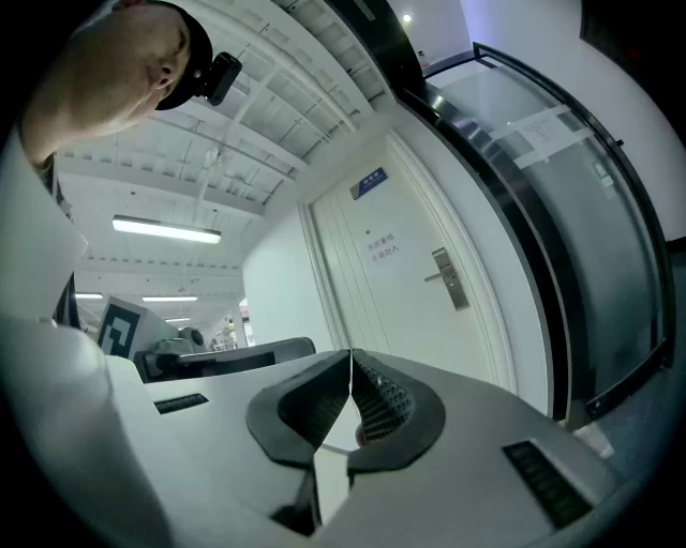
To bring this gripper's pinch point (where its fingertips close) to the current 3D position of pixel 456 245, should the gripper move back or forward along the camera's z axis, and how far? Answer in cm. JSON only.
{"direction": "forward", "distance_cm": 59.8}

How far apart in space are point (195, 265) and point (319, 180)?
2.570m

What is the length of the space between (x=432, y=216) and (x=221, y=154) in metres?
1.890

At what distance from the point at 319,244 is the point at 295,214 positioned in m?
0.450

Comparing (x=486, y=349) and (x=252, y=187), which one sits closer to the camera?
(x=486, y=349)

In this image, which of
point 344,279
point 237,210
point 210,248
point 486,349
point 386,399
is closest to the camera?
point 386,399

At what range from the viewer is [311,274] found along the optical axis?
48.27 inches

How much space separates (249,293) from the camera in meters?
1.796

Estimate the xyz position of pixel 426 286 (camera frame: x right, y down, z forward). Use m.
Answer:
(0.427, 0.072, 0.812)

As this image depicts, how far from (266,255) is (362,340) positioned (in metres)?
1.324

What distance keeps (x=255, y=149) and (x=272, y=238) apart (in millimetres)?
930

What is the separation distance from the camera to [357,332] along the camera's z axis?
3.321 ft

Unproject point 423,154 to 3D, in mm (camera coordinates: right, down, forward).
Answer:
(486, -741, 821)

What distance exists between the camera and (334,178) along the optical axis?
1215 millimetres

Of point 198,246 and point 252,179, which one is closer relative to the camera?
point 252,179

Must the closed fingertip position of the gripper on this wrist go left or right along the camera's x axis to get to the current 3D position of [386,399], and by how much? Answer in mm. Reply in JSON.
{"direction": "right", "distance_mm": 27}

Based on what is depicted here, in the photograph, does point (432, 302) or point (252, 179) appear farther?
point (252, 179)

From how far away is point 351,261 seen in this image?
1088mm

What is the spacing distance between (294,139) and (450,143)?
4.619 feet

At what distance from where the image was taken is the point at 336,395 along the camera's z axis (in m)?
0.085

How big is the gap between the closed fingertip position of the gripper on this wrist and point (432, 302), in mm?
826

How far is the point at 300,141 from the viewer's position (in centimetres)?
135.3

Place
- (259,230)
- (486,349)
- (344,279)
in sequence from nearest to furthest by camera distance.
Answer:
(486,349)
(344,279)
(259,230)

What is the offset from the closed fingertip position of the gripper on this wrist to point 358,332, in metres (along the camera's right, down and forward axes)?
(0.088, 0.332, 0.903)

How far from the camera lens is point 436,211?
2.522 feet

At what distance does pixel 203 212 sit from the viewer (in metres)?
1.515

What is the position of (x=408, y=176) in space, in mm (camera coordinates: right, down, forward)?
(385, -596, 871)
